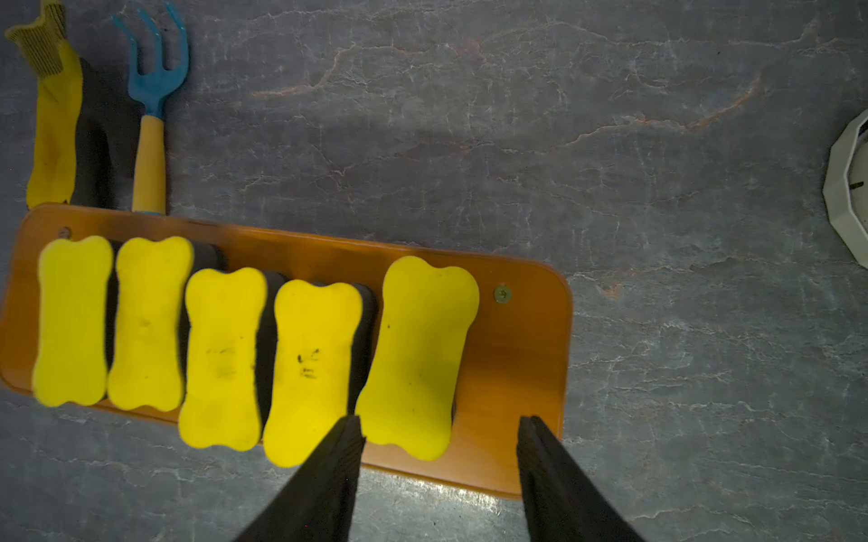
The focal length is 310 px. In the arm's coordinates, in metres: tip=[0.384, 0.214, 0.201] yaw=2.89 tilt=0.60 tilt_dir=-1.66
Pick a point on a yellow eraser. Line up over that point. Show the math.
Yellow eraser: pixel (429, 296)
Going straight down, the gripper lands at: (443, 412)
Offset right in the image ≈ -0.007 m
Offset up in the image ≈ 0.042 m
Image right, in the arm's axes = (cos(yaw), sin(yaw)) = (cos(2.89), sin(2.89)) = (-0.969, 0.249)
Image up, in the arm's axes = (-sin(yaw), cos(yaw)) = (-0.249, -0.969)
Move = offset right × image right + offset up × image up = -0.007 × (-0.969, 0.249) + 0.042 × (-0.249, -0.969) = (-0.004, -0.042) m
Target = tip + move = (0.384, 0.214) + (-0.004, -0.042) = (0.380, 0.172) m
Length of the move = √((-0.004)² + (-0.042)²) = 0.042 m
Lined up before moving (within 0.02 m)? 0.042 ≥ 0.02, so no
